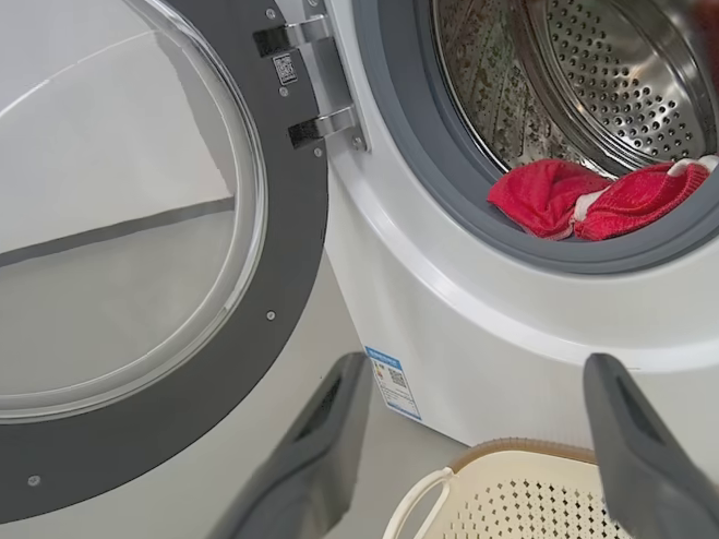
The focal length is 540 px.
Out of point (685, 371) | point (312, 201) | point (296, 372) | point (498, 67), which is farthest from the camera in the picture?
point (296, 372)

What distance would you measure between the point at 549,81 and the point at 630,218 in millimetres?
344

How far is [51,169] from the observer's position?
1.346 feet

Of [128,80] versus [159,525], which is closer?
[128,80]

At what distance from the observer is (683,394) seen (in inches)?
13.98

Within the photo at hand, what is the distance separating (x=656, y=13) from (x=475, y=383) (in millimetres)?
479

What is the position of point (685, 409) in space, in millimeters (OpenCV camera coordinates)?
(242, 105, 359)

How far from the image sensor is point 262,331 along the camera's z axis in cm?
50.8

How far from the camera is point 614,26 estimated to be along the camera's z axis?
23.74 inches

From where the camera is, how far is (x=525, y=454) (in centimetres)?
46.1

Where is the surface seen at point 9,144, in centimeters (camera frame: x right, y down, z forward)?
(-22.9, -8.3, 39.5)

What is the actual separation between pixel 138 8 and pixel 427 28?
0.729 ft

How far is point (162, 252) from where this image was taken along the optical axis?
0.459 m

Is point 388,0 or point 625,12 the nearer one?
point 388,0

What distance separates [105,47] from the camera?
0.401 meters

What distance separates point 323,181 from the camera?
506 millimetres

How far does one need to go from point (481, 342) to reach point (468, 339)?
1.6cm

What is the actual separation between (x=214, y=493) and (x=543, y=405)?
0.470 meters

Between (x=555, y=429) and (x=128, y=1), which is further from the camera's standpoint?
(x=555, y=429)

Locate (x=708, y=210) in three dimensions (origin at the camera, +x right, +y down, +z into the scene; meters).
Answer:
(0.213, -0.037, 0.295)

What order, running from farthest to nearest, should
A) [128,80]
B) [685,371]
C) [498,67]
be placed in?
[498,67]
[128,80]
[685,371]

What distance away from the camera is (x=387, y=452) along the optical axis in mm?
699

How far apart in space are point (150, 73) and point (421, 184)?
0.740ft
